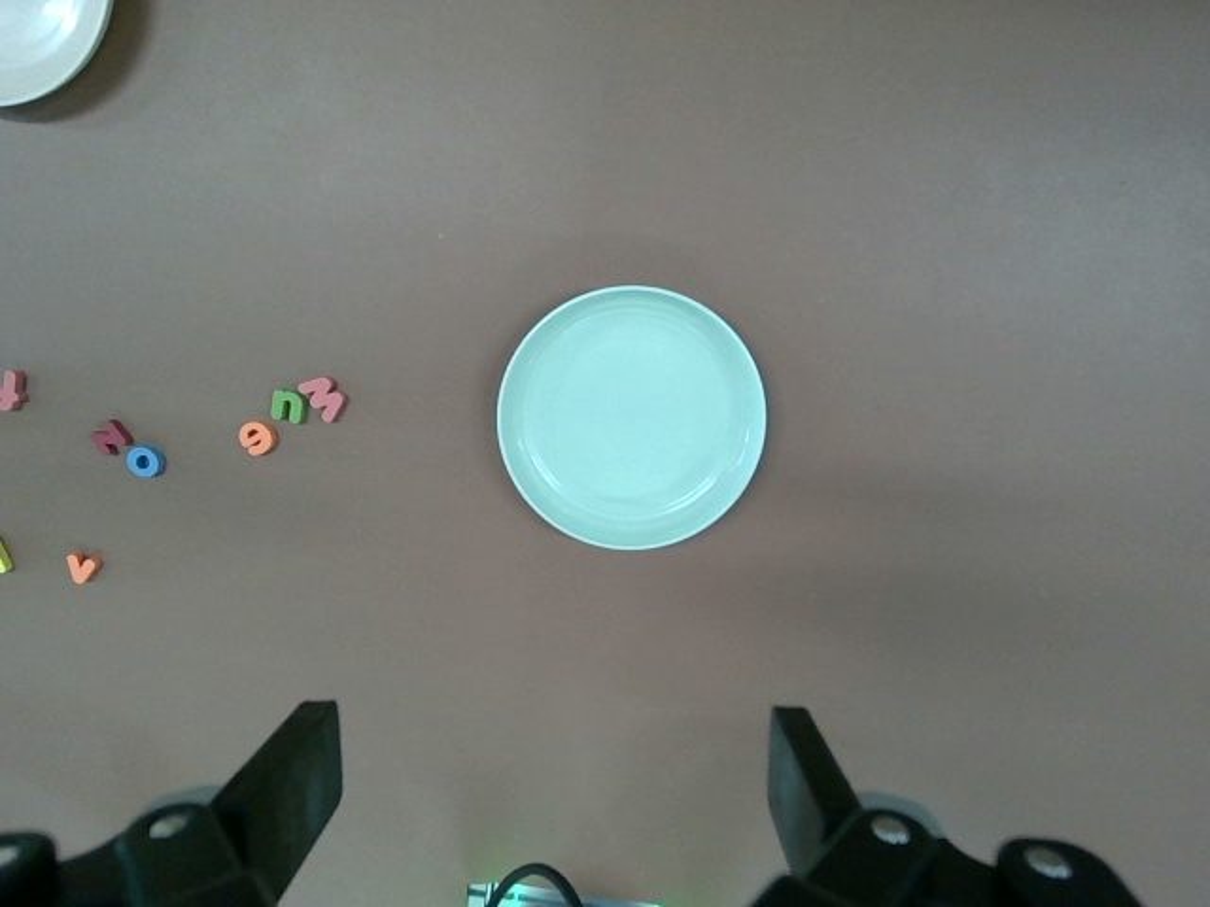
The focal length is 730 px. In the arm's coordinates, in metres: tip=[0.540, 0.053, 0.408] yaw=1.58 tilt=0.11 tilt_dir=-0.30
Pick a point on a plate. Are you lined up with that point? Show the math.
Plate: at (632, 392)
Spot straight below the gripper: (607, 419)
Offset right in the picture ≈ 0.019 m
Offset up in the picture ≈ 0.022 m
Picture right, in the arm's axes = (cos(yaw), sin(yaw)) = (cos(1.58), sin(1.58)) = (-0.009, 1.000)
Picture up, in the arm's axes = (-sin(yaw), cos(yaw)) = (-1.000, -0.009)
Move = offset right * picture right + offset up * picture up = 0.019 * (-0.009, 1.000) + 0.022 * (-1.000, -0.009) = (-0.022, 0.019) m
Target = tip + move = (0.540, 0.053) + (-0.022, 0.019) = (0.518, 0.072) m
Distance to move = sqrt((-0.022)^2 + 0.019^2) = 0.029 m
Lined up (within 0.02 m)? 0.029 >= 0.02, so no
